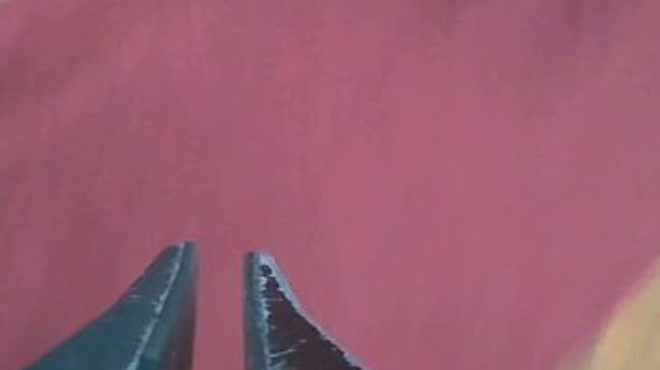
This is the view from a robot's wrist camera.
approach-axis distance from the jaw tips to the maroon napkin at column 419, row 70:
147mm
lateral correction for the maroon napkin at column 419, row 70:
77mm to the right
